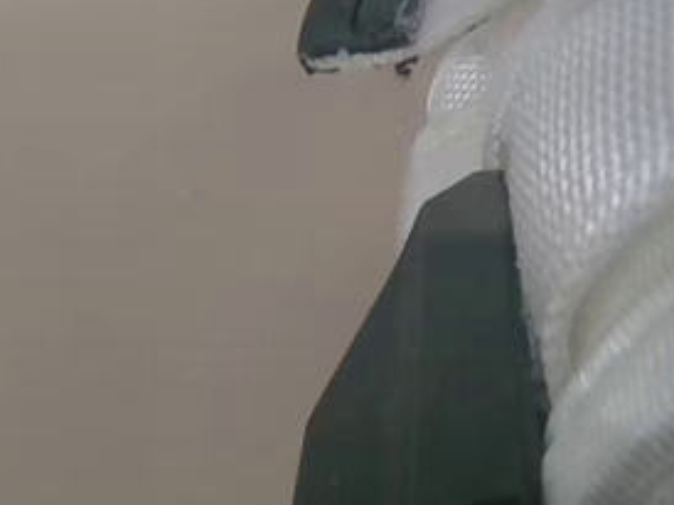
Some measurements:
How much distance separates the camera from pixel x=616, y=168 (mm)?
60mm
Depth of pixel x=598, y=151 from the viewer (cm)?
6cm
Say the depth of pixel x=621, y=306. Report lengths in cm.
6cm
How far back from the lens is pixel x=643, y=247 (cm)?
6cm
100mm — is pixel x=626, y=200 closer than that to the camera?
yep
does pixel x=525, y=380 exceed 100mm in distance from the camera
nope
